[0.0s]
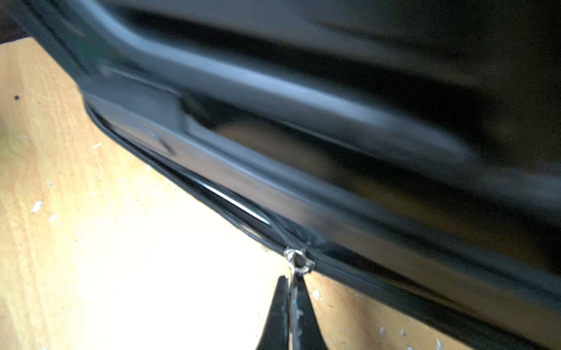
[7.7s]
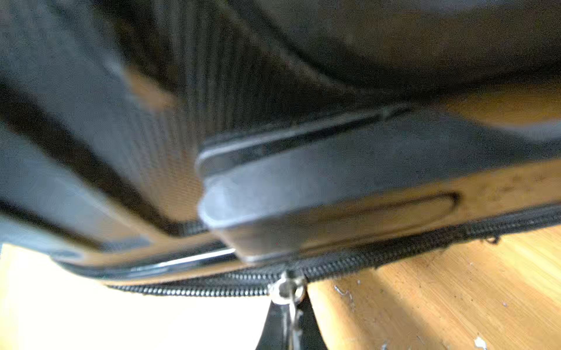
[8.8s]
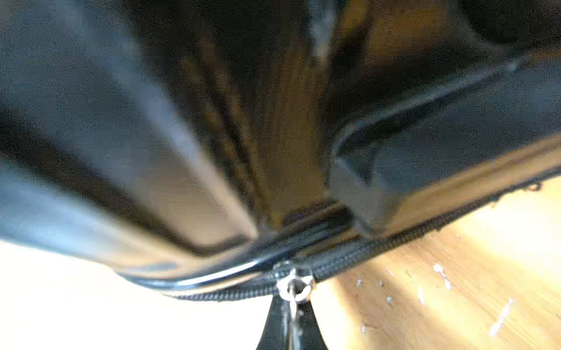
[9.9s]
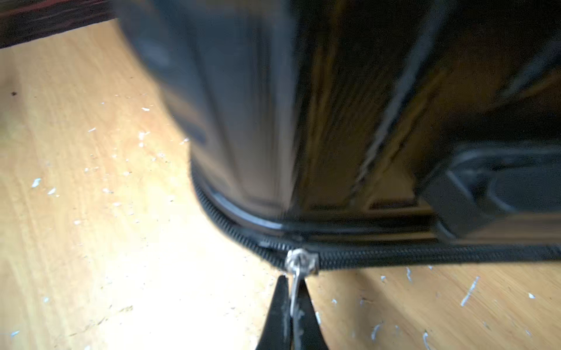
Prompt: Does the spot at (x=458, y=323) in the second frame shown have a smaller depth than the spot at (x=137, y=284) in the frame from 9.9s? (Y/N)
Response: Y

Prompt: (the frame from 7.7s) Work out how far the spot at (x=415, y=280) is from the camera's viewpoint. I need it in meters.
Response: 0.15

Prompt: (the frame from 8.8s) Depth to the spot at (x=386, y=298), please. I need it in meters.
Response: 0.15

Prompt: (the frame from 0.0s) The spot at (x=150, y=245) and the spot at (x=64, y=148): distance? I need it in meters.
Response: 0.17

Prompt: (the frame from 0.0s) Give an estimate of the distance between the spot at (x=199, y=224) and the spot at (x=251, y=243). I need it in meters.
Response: 0.06

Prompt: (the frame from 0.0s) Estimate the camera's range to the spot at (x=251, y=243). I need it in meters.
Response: 0.19

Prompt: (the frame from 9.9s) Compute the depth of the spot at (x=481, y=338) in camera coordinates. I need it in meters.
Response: 0.15

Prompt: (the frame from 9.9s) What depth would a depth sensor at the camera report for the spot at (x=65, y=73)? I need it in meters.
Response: 0.32

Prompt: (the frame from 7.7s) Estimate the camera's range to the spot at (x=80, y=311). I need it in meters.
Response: 0.16

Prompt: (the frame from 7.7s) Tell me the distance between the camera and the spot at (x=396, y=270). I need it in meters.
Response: 0.16

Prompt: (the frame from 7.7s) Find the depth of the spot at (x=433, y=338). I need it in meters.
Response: 0.13

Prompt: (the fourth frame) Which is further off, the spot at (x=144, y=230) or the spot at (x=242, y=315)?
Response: spot at (x=144, y=230)

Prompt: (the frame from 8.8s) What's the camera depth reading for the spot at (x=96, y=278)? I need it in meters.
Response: 0.18

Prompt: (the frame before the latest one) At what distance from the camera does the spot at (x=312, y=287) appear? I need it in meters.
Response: 0.08

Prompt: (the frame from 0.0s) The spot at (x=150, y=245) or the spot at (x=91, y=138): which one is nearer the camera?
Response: spot at (x=150, y=245)

